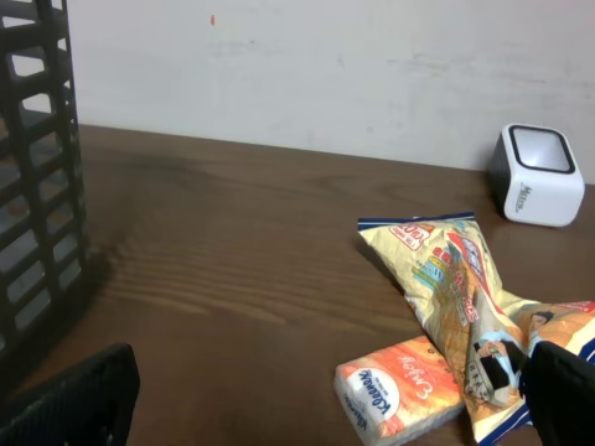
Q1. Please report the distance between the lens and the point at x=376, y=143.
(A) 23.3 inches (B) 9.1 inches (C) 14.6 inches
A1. A

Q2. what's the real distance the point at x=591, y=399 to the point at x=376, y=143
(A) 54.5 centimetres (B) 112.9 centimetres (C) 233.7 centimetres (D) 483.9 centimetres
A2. A

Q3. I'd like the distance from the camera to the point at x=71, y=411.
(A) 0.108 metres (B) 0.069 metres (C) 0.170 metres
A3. B

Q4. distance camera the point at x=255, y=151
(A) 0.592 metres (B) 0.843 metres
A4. A

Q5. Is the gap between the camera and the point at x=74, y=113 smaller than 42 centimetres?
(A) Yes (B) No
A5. A

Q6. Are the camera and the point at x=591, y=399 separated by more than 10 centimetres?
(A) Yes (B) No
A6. B

